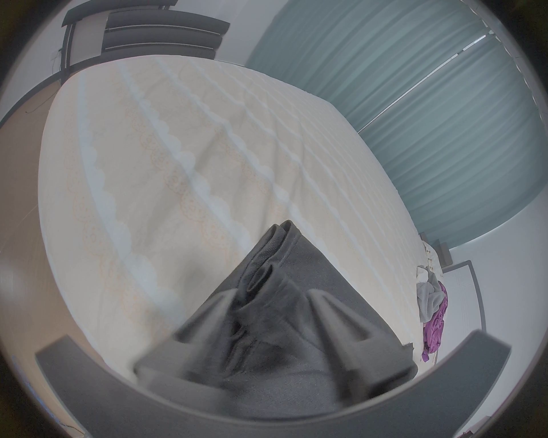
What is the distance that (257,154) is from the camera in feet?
0.593

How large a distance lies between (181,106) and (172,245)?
0.181 m

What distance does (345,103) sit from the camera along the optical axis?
1140 mm

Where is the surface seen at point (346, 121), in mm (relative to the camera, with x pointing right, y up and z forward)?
(542, 723, 906)

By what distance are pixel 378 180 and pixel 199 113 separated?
2.346 feet

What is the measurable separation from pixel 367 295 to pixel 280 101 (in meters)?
0.477

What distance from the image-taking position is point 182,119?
138 millimetres

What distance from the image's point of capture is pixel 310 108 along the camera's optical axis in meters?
0.461

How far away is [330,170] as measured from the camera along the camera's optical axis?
28.6 centimetres

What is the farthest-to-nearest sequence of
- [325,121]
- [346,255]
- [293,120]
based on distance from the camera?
[325,121] > [293,120] > [346,255]

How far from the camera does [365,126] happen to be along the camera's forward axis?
3.770ft

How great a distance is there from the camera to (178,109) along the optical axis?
139mm

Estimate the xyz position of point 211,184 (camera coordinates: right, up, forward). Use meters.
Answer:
(-0.058, 0.031, 0.129)

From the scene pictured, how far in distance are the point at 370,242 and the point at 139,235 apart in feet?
1.149

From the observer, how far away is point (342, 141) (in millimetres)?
484

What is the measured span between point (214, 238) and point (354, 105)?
5.591ft

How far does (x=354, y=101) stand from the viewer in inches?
42.51

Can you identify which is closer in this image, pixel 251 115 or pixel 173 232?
pixel 173 232

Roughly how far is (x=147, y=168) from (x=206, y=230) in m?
0.076

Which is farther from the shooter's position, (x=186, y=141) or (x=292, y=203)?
(x=292, y=203)

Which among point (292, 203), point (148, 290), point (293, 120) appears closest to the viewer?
point (148, 290)

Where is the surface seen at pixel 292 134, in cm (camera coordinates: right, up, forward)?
(3.8, 16.7, 26.6)

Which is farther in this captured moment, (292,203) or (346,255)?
(346,255)
